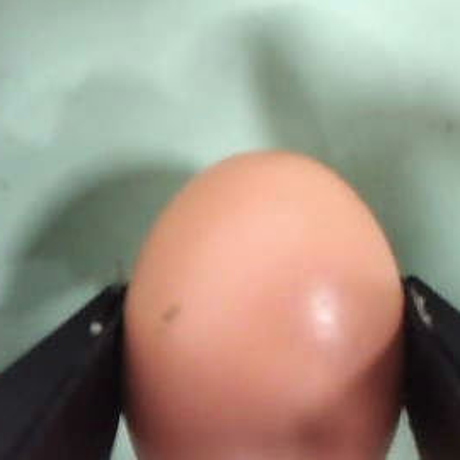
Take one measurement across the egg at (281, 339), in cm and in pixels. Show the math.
Real span: about 3.9 cm
Edges: (125, 339), (401, 339)
Span in the image = 401 - 125 = 276 px
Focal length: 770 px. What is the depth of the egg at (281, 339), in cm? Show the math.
Distance = focal length * real span / span in the image = 770 * 3.9 / 276 = 10.9 cm
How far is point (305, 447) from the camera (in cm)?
9.8
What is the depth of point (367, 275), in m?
0.11
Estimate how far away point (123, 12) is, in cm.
11.0
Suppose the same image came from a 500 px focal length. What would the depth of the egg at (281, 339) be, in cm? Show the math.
Distance = focal length * real span / span in the image = 500 * 3.9 / 276 = 7.1 cm
